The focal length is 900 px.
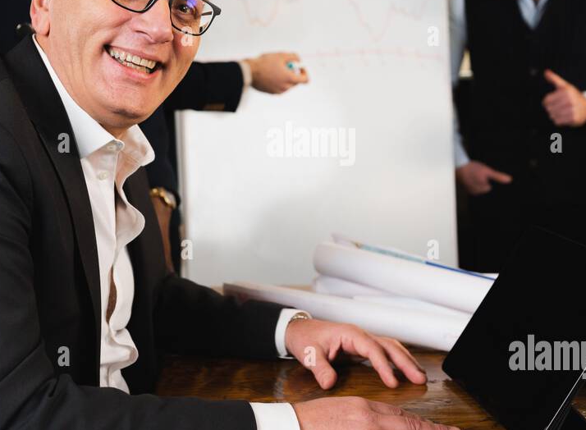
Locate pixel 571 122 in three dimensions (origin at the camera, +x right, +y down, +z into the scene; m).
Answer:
(0.95, -0.31, 3.04)

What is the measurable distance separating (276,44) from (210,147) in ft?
1.40

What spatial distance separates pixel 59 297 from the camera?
1091mm

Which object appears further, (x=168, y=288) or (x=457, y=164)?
(x=457, y=164)

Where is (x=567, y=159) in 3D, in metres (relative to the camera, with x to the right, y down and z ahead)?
(0.98, -0.20, 3.21)

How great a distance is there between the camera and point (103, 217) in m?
1.26

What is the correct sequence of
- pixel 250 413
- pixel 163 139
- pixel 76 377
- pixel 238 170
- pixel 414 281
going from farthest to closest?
pixel 238 170 > pixel 163 139 > pixel 414 281 > pixel 76 377 > pixel 250 413

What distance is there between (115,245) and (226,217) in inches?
67.5

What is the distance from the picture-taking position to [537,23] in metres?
3.23

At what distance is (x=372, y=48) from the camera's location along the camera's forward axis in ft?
10.5

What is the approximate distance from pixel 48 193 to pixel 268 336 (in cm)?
44

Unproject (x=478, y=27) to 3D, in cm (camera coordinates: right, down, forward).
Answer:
(70, -70, 335)

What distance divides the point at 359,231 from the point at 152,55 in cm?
211

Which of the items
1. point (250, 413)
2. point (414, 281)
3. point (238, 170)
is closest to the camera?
point (250, 413)

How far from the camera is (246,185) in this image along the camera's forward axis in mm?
3041

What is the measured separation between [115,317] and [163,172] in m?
1.00

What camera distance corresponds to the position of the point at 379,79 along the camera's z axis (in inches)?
127

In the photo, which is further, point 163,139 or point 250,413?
point 163,139

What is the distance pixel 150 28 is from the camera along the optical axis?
1.17 metres

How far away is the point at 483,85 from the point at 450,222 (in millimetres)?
530

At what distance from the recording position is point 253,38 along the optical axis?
305cm

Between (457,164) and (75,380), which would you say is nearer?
(75,380)

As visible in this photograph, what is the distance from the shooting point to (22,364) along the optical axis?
0.93 metres
